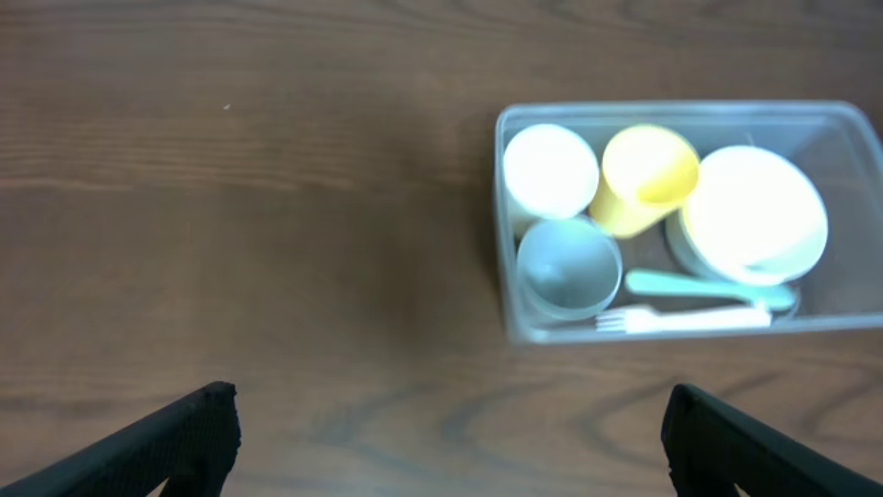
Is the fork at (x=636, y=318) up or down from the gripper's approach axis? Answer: down
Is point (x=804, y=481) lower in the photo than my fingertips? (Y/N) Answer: Y
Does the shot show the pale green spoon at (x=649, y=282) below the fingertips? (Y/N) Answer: N
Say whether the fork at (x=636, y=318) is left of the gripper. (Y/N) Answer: N
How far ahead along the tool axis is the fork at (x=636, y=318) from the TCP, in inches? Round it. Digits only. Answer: 10
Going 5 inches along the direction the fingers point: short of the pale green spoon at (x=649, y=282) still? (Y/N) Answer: Y
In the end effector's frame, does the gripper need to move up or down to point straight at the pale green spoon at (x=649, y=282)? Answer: down
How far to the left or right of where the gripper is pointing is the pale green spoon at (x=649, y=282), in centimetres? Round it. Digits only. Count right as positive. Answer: 19
